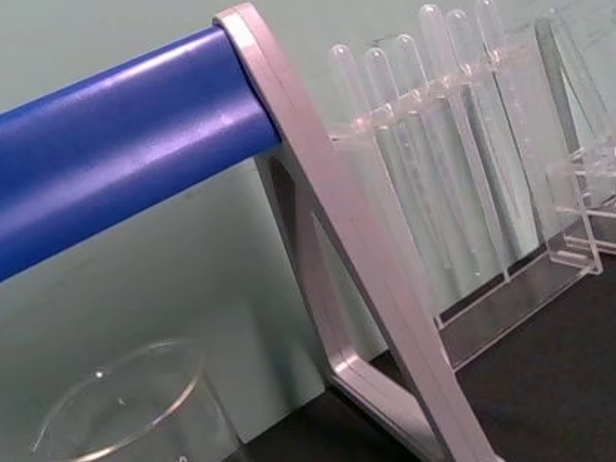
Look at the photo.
I want to know how far the point at column 535, row 348 is from the camera. Roughly is fine.
Answer: approx. 17 inches
I want to know how far the point at column 489, row 104 is from the camera. Roughly is fine.
Answer: approx. 20 inches
I want to know how far the point at column 321, row 441 is from the camera. Roughly is fine.
Answer: approx. 17 inches
I want to know how far the point at column 451, row 94 is from the camera. Roughly is fine.
Answer: approx. 20 inches
I want to know how far the point at column 429, row 94 is from the camera. Roughly is fine.
Answer: approx. 19 inches
I want to know how far the point at column 361, row 430 is from the camera. Roughly is fine.
Answer: approx. 17 inches
How long would a straight line from the point at column 535, row 348 to the point at column 489, row 104 be? Roughly is fine.
Answer: approx. 8 inches
Please give distance of the point at column 321, row 441 from the point at column 69, row 49. Roughly is fine.
Answer: approx. 13 inches
